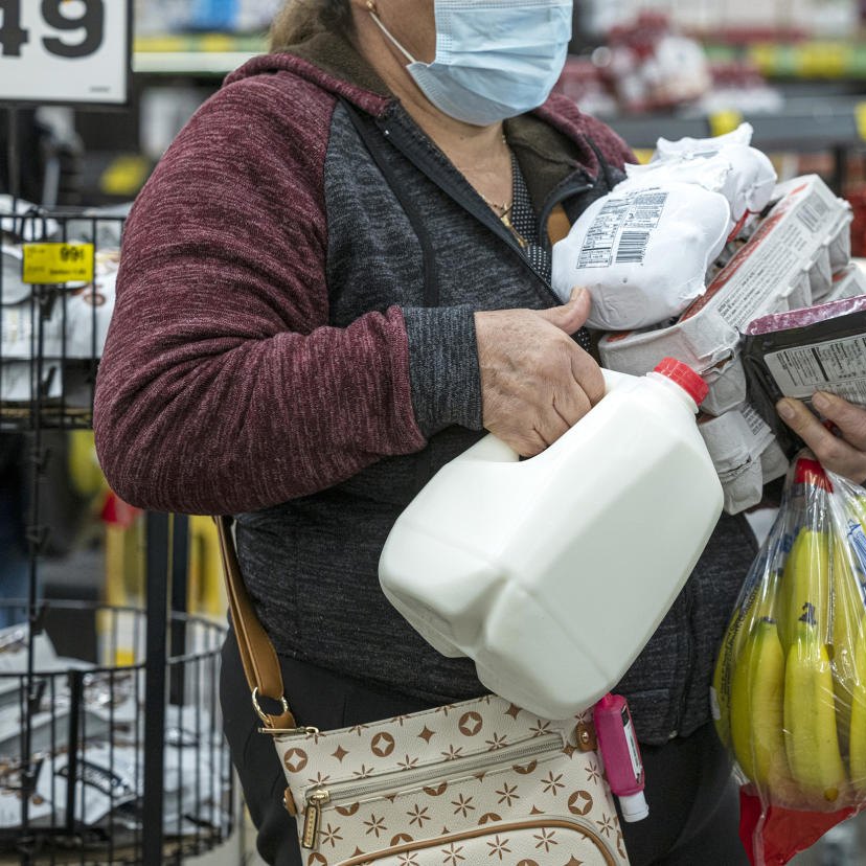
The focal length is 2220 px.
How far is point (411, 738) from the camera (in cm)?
151.3
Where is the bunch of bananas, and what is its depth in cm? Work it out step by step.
Location: (817, 670)
Opposite edges: (804, 807), (848, 501)
Size in the image = sqrt((848 - 804)^2 + (807 - 501)^2) = 309 px
Physical size: about 22.6 cm
Depth = focal length * physical size / size in the image = 2220 * 22.6 / 309 = 162.4 cm
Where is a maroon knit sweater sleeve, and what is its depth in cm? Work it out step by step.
Location: (243, 322)
Opposite edges: (240, 509), (247, 81)
Size in the image = sqrt((247 - 240)^2 + (509 - 81)^2) = 428 px
Physical size: about 27.6 cm
Depth = focal length * physical size / size in the image = 2220 * 27.6 / 428 = 143.2 cm
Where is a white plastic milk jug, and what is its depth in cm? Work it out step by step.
Location: (562, 546)
Opposite edges: (439, 652), (707, 392)
Size in the image = sqrt((707 - 439)^2 + (652 - 392)^2) = 373 px
Physical size: about 24.0 cm
Depth = focal length * physical size / size in the image = 2220 * 24.0 / 373 = 142.8 cm
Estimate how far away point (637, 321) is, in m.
1.55
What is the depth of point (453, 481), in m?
1.44
